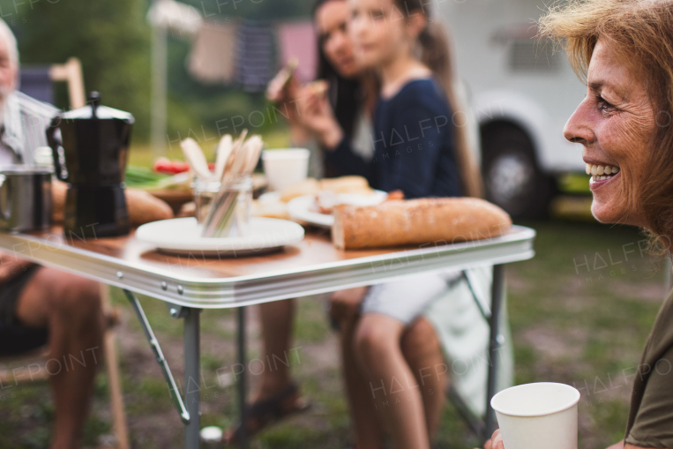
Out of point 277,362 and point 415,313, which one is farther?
point 277,362

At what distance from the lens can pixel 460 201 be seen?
183 centimetres

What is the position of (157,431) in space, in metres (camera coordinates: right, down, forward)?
(-0.69, 0.80, 3.10)

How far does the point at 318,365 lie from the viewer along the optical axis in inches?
151

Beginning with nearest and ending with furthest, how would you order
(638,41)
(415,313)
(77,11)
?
(638,41)
(415,313)
(77,11)

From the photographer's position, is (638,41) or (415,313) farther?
(415,313)

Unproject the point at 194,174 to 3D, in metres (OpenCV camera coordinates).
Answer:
(-0.30, -0.11, 1.71)

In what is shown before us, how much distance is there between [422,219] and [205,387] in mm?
2073

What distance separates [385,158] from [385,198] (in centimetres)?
46

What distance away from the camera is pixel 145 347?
165 inches

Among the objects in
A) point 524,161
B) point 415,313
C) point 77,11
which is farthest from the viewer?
point 77,11

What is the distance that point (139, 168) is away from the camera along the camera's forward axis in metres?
2.17

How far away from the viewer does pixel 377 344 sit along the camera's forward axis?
85.4 inches

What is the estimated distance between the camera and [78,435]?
8.35 ft

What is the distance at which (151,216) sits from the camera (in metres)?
1.97

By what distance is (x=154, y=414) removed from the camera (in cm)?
327

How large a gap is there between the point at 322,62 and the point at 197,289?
2.02 m

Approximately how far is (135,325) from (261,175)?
233cm

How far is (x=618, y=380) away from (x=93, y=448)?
218 cm

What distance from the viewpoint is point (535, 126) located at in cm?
663

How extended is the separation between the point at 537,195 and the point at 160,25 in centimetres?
457

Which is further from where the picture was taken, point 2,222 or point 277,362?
point 277,362

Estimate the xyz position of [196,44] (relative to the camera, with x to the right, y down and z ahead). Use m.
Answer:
(-1.88, -2.42, 10.70)
